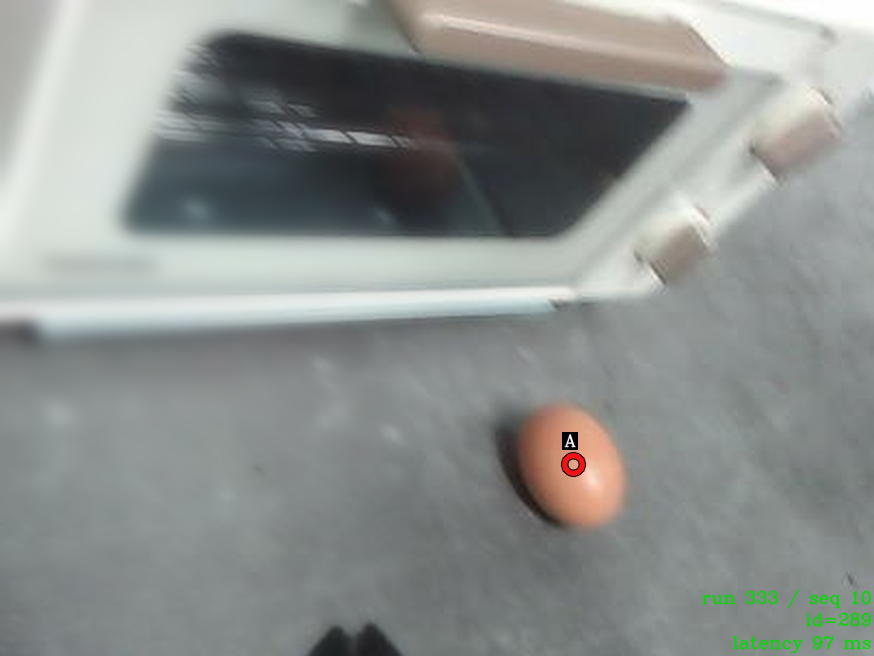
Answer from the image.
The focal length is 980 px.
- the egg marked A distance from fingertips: 33.2 centimetres.
